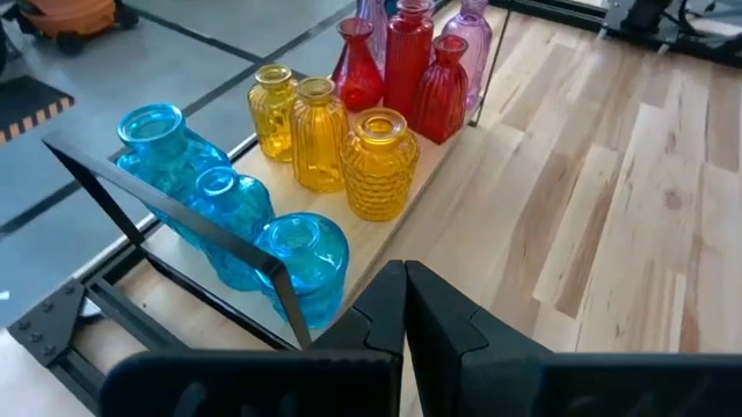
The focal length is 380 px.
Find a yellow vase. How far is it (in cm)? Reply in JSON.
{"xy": [379, 152], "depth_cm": 30.9}
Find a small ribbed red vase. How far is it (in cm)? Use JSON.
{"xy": [356, 77], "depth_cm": 44.7}
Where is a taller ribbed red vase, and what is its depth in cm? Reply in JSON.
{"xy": [410, 24], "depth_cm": 39.0}
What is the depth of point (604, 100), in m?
0.588
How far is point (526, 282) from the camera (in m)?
0.384
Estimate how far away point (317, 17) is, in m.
2.577
